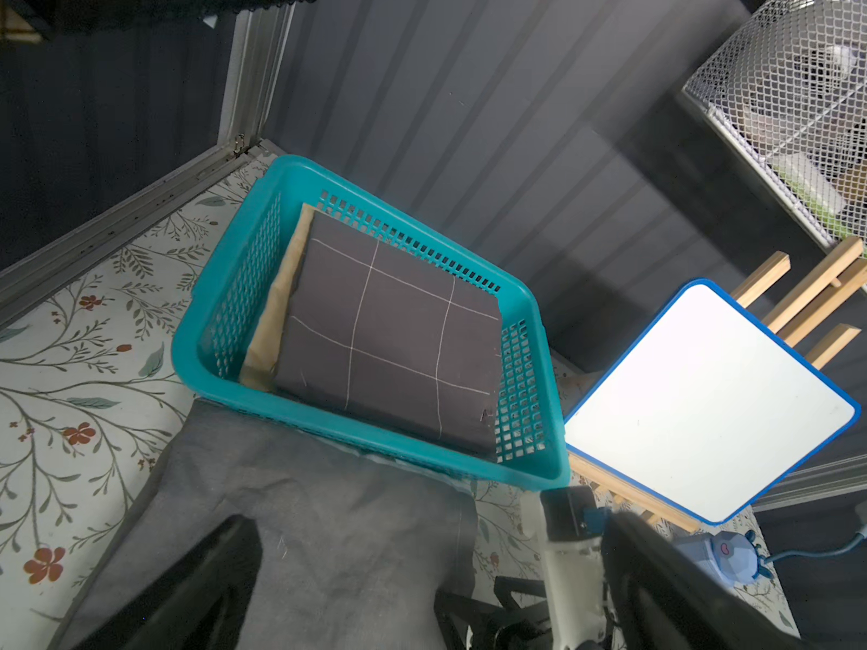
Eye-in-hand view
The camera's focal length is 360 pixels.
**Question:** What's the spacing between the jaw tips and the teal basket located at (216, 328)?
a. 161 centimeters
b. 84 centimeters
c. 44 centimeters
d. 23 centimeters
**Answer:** d.

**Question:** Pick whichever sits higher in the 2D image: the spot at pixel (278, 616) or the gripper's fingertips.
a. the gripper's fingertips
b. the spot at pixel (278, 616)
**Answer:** a.

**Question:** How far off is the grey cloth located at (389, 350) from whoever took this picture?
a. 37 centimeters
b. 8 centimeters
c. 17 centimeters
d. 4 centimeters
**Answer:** a.

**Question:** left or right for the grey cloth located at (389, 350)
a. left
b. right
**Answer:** a.

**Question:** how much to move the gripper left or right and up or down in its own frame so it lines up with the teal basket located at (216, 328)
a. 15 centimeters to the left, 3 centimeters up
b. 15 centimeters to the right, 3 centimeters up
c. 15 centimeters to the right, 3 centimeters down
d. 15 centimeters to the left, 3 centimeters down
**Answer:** d.

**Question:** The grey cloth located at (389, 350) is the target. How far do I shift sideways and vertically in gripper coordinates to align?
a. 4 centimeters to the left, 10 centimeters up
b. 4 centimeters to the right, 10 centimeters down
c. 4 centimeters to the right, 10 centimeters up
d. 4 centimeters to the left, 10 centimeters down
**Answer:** d.

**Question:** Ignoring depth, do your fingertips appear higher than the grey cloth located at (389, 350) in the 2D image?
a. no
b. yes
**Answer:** a.

